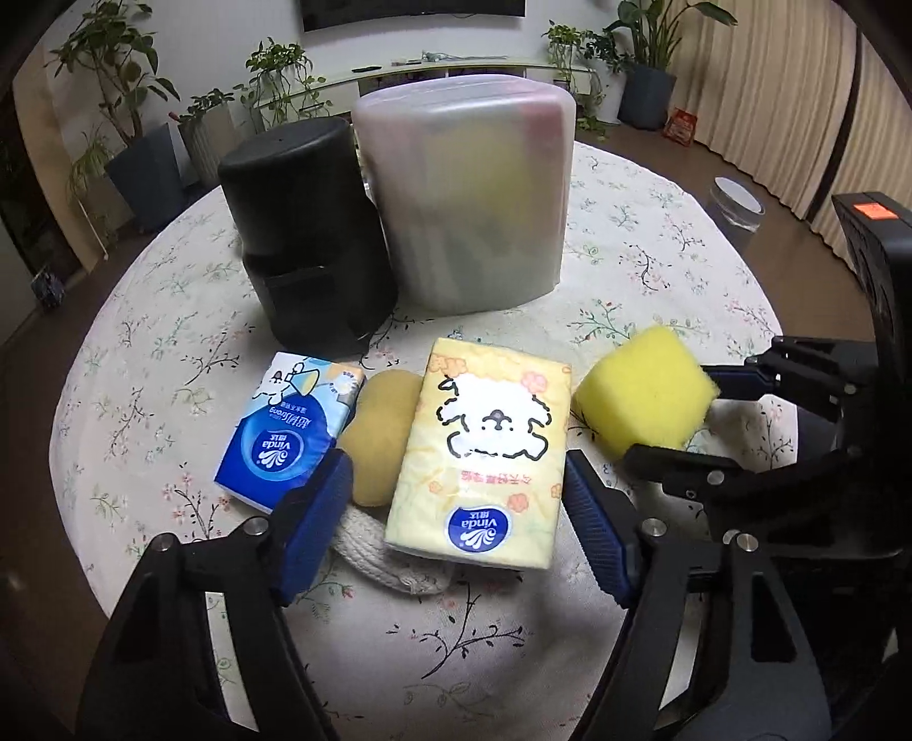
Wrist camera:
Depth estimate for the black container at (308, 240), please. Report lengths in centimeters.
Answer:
14.3
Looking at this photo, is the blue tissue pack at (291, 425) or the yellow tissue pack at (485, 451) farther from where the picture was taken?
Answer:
blue tissue pack
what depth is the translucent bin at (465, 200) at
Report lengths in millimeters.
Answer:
149
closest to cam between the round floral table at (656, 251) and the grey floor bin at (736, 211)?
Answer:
round floral table
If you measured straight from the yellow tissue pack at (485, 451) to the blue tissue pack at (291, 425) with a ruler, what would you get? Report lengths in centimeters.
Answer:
8.4
